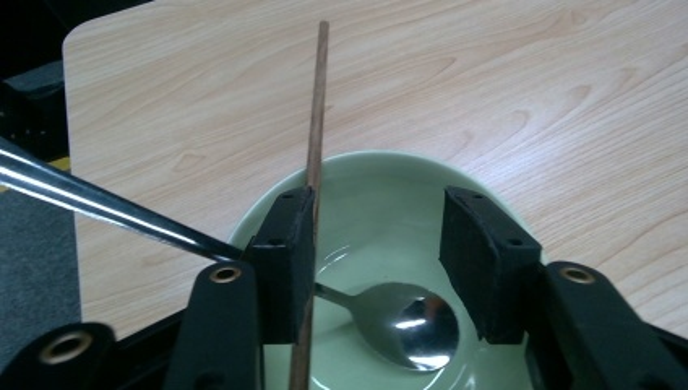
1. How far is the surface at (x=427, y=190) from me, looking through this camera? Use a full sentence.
From the viewpoint of this photo, the surface at (x=427, y=190) is 15.0 centimeters away.
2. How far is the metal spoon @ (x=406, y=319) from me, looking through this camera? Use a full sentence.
From the viewpoint of this photo, the metal spoon @ (x=406, y=319) is 14.9 centimeters away.
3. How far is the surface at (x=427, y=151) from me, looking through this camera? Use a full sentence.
From the viewpoint of this photo, the surface at (x=427, y=151) is 22.5 centimeters away.
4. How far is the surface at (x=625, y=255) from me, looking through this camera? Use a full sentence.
From the viewpoint of this photo, the surface at (x=625, y=255) is 18.9 centimeters away.
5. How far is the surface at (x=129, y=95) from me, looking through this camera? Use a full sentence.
From the viewpoint of this photo, the surface at (x=129, y=95) is 26.1 centimeters away.
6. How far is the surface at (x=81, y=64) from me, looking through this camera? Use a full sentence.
From the viewpoint of this photo, the surface at (x=81, y=64) is 27.8 centimeters away.
